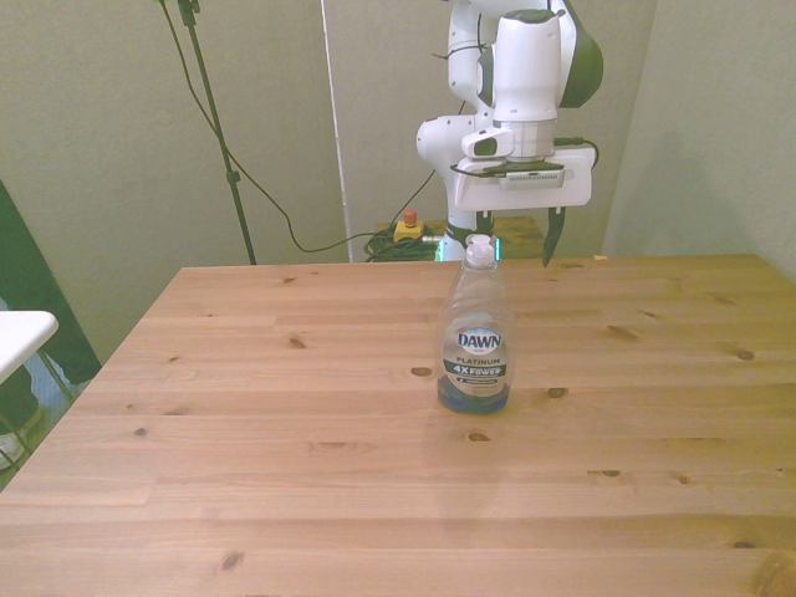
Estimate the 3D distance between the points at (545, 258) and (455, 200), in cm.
17.3
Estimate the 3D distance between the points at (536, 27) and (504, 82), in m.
0.070
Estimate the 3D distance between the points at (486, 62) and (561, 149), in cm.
15.9
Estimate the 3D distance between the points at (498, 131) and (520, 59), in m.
0.092
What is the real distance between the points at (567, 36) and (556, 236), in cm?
28.6
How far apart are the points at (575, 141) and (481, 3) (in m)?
0.318
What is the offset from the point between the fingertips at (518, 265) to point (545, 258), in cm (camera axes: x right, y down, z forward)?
4.0, -1.1, -1.3
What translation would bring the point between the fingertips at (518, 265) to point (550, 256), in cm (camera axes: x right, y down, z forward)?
4.5, -1.2, -1.9
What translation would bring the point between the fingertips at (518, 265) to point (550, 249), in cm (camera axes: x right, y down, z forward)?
4.4, -2.3, -2.5
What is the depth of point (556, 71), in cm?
62.0
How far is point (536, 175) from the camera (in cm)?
69.6
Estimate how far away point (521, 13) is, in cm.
61.7
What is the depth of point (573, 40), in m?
0.691
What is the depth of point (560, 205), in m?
0.719
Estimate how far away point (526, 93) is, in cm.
62.4
